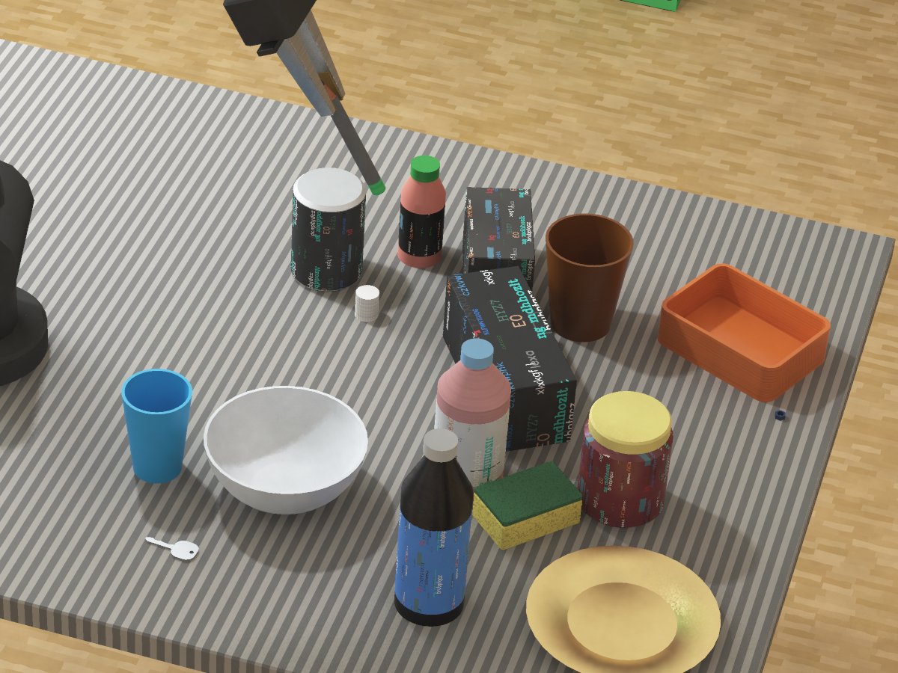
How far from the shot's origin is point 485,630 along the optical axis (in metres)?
2.660

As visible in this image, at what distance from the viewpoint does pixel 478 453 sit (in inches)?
108.68

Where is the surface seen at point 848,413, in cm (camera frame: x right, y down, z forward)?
(54.9, 10.6, 404.0)

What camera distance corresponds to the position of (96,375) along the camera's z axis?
2904 mm

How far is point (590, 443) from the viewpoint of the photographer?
2.732 m

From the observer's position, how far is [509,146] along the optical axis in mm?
4485

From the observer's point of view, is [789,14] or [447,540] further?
[789,14]

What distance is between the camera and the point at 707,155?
4.498m

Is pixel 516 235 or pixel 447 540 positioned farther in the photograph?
pixel 516 235

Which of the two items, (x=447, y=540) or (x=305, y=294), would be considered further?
(x=305, y=294)

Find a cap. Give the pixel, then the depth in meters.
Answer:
(367,303), 2.979 meters

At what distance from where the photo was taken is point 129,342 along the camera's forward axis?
2.948 meters

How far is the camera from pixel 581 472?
109.05 inches

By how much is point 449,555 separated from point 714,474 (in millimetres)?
353

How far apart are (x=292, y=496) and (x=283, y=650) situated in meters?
0.153

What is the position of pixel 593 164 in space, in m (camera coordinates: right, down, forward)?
(0.219, -0.260, 4.461)

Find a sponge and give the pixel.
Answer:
(527, 505)

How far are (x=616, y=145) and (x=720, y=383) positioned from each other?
1.591 meters

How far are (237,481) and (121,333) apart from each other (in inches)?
12.46
